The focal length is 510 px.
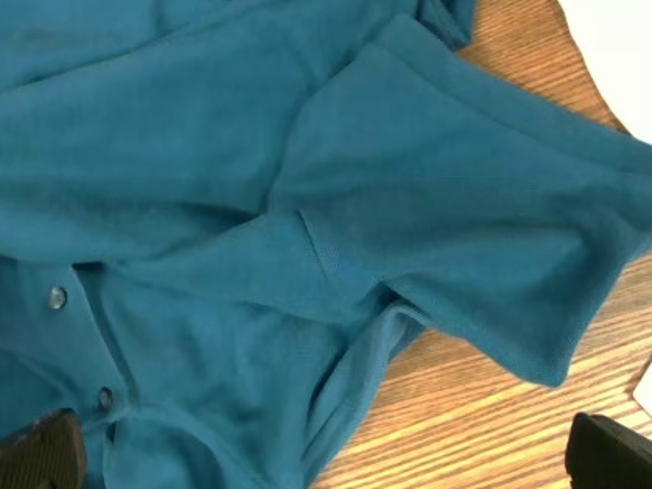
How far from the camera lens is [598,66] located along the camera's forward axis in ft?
0.838

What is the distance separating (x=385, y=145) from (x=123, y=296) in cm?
16.0

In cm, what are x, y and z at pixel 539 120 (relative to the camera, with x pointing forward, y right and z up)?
(24.7, 10.5, 6.1)

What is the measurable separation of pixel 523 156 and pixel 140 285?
209 mm

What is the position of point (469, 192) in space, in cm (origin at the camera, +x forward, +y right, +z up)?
(25.4, 7.2, 2.6)

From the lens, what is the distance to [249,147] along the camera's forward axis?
0.902ft

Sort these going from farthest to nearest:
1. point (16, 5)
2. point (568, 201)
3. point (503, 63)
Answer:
point (16, 5) > point (503, 63) > point (568, 201)

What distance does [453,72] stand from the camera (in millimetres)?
253

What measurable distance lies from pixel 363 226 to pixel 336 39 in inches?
3.98

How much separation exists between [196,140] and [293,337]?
11.7cm

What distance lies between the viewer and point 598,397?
0.250 meters

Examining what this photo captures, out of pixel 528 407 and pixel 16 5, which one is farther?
pixel 16 5

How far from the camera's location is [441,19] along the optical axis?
264mm

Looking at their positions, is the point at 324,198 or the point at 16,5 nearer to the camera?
the point at 324,198

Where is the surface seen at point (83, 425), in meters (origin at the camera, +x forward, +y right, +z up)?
(0.271, -0.130, -0.098)

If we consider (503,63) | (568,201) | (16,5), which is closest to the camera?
(568,201)

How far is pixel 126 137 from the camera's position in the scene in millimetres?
269

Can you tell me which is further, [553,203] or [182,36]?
[182,36]

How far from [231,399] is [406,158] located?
0.511ft

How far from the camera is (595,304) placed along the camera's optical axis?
0.228 meters

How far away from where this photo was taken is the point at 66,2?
28.3 cm

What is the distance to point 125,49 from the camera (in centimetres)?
27.5

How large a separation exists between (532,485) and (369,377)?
0.334 ft
